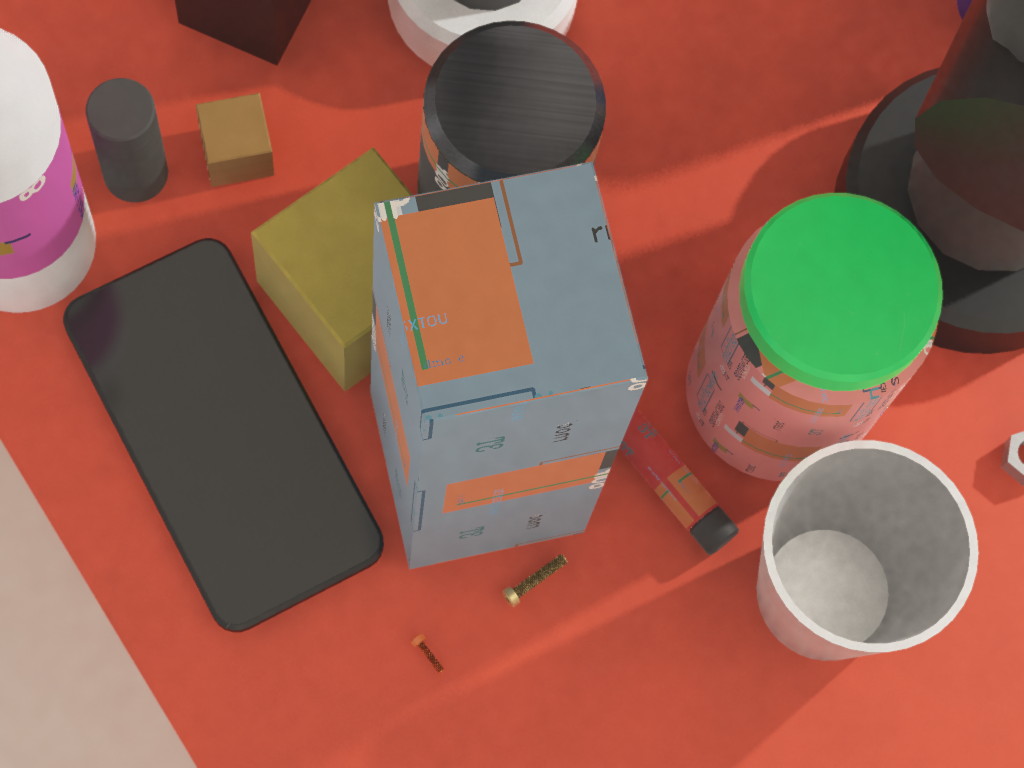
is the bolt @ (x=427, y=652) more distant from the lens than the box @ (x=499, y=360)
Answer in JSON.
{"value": true}

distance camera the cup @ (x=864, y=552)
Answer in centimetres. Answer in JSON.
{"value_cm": 89.8}

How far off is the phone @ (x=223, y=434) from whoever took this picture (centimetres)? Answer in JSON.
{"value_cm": 89.1}

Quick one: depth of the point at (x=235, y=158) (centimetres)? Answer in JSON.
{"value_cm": 90.6}

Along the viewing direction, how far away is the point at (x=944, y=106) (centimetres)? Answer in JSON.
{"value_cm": 76.9}

